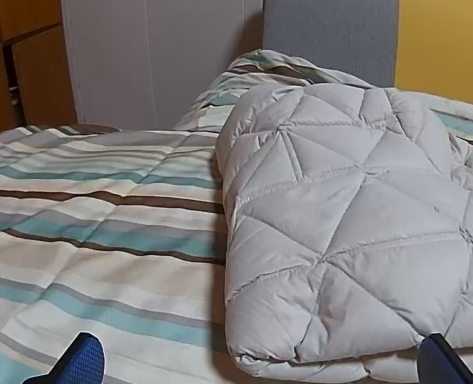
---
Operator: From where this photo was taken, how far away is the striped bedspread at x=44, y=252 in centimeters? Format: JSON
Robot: {"result_cm": 38.8}
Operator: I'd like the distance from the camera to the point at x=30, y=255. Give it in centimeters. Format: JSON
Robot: {"result_cm": 38.4}
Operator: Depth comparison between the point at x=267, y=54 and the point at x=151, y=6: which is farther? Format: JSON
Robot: {"result": "point at x=151, y=6"}
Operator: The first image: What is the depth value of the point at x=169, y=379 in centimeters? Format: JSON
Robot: {"result_cm": 25.5}
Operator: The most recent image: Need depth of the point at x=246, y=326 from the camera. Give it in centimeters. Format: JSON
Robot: {"result_cm": 22.8}
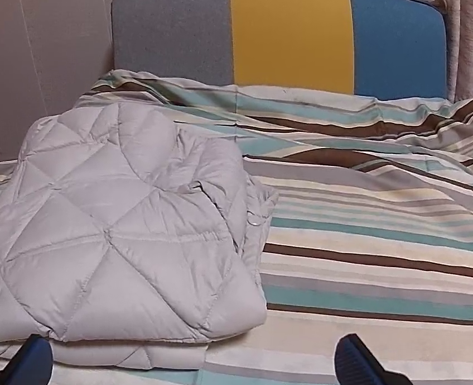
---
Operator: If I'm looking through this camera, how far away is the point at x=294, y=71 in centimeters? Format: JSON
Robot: {"result_cm": 99.6}
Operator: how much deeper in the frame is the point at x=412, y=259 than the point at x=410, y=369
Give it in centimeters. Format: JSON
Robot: {"result_cm": 12.7}
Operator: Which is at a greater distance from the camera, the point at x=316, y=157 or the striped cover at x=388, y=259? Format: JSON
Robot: {"result": "point at x=316, y=157"}
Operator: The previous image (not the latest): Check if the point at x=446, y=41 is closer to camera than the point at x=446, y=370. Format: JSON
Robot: {"result": false}
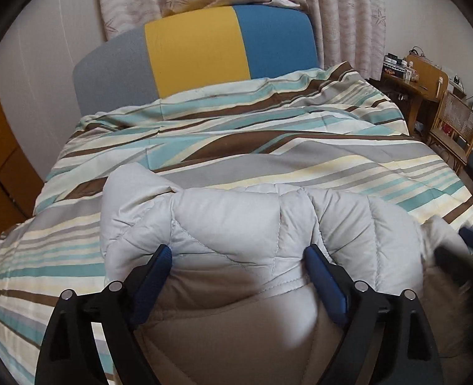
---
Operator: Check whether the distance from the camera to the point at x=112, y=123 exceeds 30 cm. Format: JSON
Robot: {"result": true}
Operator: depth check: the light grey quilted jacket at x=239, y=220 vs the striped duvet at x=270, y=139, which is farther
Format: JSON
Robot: {"result": "striped duvet"}
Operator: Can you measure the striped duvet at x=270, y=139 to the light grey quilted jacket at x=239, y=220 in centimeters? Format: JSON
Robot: {"result_cm": 21.2}
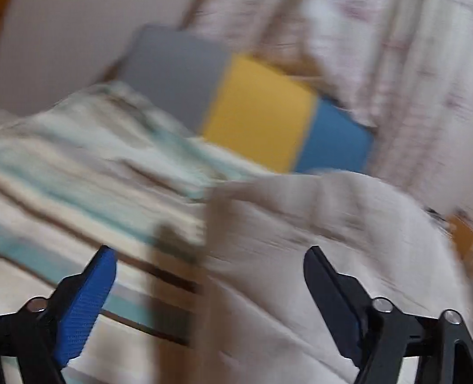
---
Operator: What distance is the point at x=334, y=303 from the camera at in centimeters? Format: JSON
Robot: {"result_cm": 8.5}
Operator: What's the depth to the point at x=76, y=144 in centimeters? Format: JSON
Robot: {"result_cm": 43.0}
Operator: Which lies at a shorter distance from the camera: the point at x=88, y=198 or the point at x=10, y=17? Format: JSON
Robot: {"result": "point at x=88, y=198"}
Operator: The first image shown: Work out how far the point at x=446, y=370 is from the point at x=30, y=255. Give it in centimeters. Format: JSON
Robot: {"result_cm": 41.6}
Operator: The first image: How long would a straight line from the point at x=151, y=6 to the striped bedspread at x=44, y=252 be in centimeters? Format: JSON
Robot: {"result_cm": 128.1}
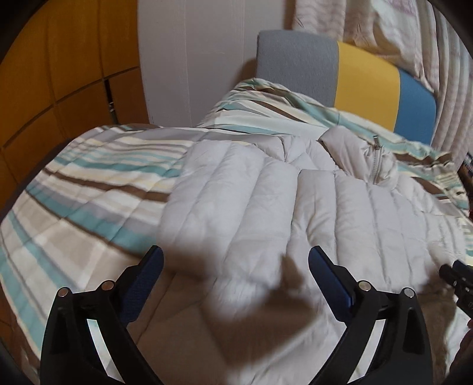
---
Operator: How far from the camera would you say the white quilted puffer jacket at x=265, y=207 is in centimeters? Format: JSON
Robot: {"result_cm": 17.5}
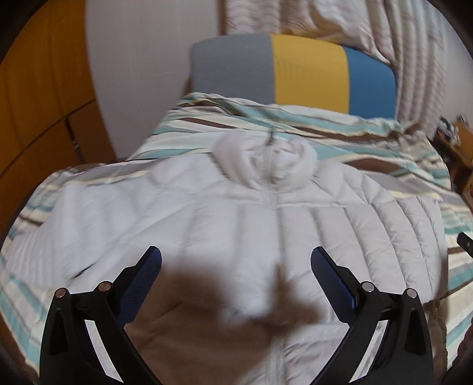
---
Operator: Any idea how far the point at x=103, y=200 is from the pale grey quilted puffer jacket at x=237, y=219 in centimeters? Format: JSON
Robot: {"result_cm": 19.0}
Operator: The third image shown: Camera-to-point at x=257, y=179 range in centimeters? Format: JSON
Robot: {"result_cm": 24.5}
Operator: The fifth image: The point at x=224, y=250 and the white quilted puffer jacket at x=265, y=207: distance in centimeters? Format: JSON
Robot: {"result_cm": 5.9}
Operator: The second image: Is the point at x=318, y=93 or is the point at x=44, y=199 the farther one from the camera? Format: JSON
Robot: {"result": "point at x=318, y=93"}
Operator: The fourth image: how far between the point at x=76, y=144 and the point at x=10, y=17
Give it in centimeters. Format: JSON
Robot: {"result_cm": 137.6}
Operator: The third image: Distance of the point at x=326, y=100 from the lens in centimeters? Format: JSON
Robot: {"result_cm": 59.1}
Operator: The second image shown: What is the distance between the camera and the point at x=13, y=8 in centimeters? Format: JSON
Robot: {"result_cm": 114.9}
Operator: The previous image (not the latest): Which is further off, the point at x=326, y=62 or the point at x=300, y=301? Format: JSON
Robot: {"result": "point at x=326, y=62"}
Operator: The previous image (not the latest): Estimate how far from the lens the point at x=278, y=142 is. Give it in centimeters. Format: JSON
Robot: {"result_cm": 25.9}
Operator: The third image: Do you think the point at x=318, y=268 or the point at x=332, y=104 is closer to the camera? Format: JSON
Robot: {"result": "point at x=318, y=268"}
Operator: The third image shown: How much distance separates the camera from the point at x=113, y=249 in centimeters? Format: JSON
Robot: {"result_cm": 9.3}
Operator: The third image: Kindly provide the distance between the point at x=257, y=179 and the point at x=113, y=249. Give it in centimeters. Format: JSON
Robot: {"result_cm": 18.9}
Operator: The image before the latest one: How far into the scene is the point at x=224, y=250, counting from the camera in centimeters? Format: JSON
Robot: {"result_cm": 14.5}
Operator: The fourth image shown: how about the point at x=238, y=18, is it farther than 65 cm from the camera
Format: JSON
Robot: {"result": true}
